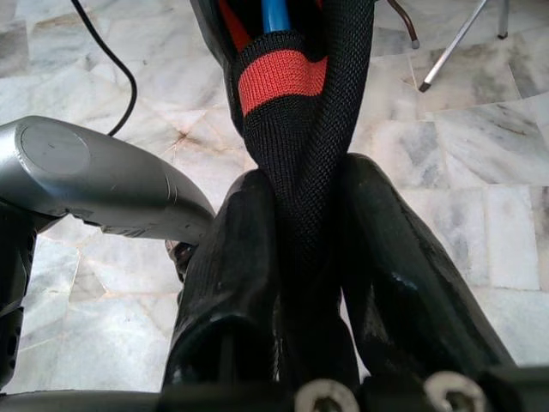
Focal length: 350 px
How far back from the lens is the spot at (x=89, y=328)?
The camera is 863mm from the spot at (x=89, y=328).
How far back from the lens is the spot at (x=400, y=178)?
The camera is 1015mm from the spot at (x=400, y=178).
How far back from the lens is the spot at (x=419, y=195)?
The camera is 981mm from the spot at (x=419, y=195).
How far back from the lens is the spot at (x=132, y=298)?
The camera is 886mm from the spot at (x=132, y=298).
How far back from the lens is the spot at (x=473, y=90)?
The camera is 1162mm from the spot at (x=473, y=90).
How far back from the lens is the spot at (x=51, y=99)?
The camera is 1282mm from the spot at (x=51, y=99).
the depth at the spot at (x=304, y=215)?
The depth is 73mm.
